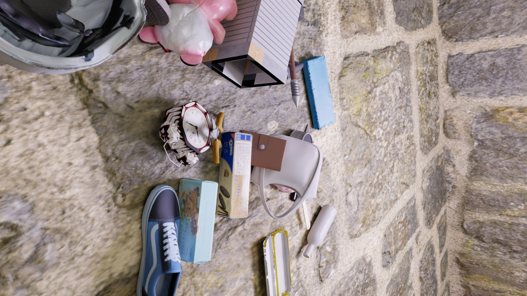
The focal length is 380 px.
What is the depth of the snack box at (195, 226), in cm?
81.9
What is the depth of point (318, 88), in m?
1.212
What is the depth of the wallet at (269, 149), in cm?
97.4
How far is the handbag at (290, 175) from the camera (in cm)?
102.7
